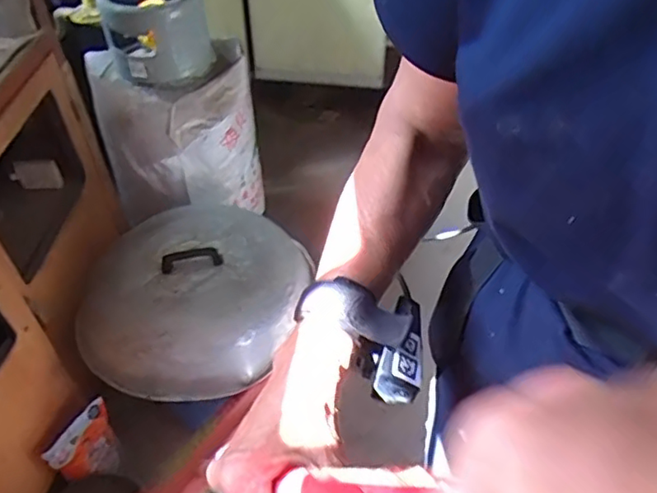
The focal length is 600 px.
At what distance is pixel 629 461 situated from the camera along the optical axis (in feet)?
0.221

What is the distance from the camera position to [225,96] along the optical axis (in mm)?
1168

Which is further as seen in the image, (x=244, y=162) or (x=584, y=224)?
(x=244, y=162)

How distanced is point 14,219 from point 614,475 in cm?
124.0

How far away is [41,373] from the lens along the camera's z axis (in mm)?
993

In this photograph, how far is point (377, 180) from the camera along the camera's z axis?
41.3 centimetres

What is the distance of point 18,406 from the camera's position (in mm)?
941

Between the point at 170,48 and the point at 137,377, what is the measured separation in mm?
571

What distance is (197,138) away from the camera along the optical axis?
1146 millimetres

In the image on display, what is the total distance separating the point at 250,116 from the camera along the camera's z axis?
123.3 cm

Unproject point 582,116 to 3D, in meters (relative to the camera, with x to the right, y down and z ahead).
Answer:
(0.097, -0.050, 0.230)

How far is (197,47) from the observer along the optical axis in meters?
1.129

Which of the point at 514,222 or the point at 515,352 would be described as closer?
the point at 514,222

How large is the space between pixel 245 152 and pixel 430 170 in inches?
34.98

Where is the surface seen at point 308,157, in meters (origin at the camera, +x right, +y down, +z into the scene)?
(-0.063, -0.281, 1.910)

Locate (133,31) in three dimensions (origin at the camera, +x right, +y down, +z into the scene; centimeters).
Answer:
(-35.0, -38.6, 108.2)

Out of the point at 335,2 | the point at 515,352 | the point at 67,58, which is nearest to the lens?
the point at 515,352

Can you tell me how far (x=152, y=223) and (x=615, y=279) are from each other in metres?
0.982

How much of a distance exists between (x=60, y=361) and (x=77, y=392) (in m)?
0.085

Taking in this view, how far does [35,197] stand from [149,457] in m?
0.567

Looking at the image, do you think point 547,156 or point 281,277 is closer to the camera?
point 547,156

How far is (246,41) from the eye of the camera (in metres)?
1.705

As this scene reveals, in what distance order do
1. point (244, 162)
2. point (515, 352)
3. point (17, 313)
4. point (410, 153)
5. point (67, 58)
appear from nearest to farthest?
point (515, 352) → point (410, 153) → point (17, 313) → point (67, 58) → point (244, 162)
